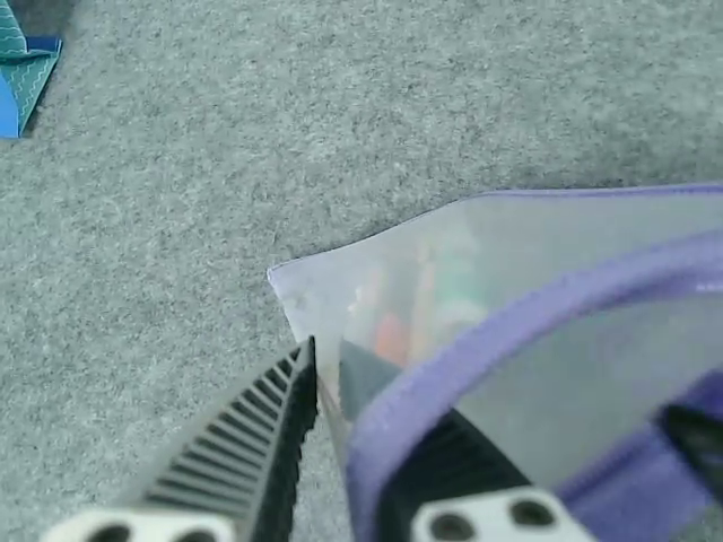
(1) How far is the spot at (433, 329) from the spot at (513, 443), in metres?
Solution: around 0.064 metres
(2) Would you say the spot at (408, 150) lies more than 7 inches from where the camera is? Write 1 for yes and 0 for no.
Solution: 1
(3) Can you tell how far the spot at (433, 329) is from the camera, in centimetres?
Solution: around 25.7 centimetres
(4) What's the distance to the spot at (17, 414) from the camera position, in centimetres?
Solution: around 31.3 centimetres
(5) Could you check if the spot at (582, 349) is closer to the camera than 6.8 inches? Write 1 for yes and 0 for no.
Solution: 0
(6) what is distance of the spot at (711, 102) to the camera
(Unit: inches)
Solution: around 11.1 inches
